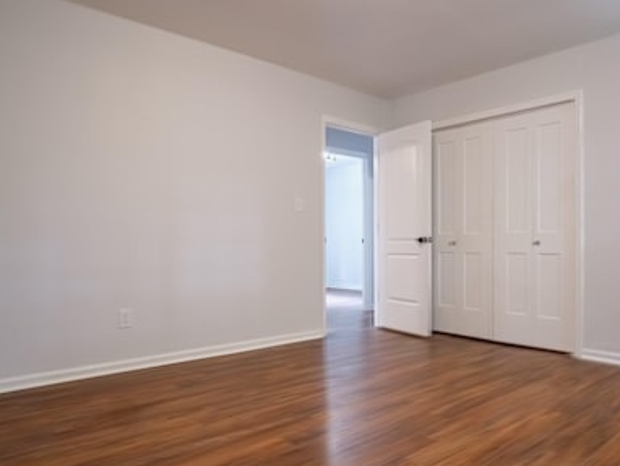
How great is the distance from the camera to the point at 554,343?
3.67 metres

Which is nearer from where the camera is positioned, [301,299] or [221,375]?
[221,375]

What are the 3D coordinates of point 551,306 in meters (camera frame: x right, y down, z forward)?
(2.04, 0.62, 3.71)

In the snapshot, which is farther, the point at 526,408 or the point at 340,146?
the point at 340,146

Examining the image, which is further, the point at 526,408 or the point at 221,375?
the point at 221,375

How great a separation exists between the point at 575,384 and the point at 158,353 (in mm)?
2895

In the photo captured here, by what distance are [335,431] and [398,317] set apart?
266 cm

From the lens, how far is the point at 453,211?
14.8ft

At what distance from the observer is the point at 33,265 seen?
2892mm

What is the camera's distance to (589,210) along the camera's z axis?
3467 millimetres

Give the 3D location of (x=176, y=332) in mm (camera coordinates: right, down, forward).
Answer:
(-1026, 768, 3470)

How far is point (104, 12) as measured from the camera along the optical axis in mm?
3200

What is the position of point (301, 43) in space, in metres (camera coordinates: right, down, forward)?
(-0.06, -1.50, 3.63)

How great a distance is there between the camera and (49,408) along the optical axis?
8.12ft

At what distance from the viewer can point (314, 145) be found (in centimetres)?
441

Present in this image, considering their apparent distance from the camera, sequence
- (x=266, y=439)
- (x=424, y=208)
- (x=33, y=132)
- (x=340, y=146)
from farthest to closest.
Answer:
(x=340, y=146)
(x=424, y=208)
(x=33, y=132)
(x=266, y=439)

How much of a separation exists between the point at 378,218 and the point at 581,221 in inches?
79.2

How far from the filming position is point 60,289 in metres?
2.99

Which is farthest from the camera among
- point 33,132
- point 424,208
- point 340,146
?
point 340,146

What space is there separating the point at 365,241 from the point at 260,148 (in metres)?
2.83

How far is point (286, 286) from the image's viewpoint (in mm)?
4148

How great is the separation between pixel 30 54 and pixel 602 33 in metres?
3.99

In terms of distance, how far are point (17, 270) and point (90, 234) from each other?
48cm
